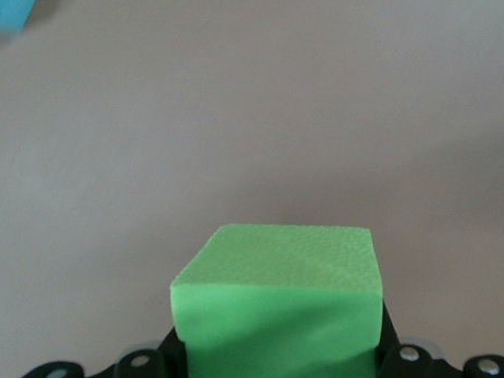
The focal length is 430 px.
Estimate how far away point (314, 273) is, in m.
0.13
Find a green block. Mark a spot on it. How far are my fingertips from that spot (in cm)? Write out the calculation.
Where the fingertips would meet: at (288, 311), depth ≈ 16.4 cm
Green block: at (278, 303), depth ≈ 12.3 cm
Ahead = object depth − fingertip depth = 12.3 − 16.4 = -4.1 cm
Right of the fingertips ≈ 0.0 cm
Down from the fingertips ≈ -1.7 cm
Total distance = √(ahead² + right² + down²) = √((-4.1)² + 0.0² + (-1.7)²) = 4.4 cm
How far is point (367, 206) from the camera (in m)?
0.33
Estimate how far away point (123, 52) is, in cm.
33.7
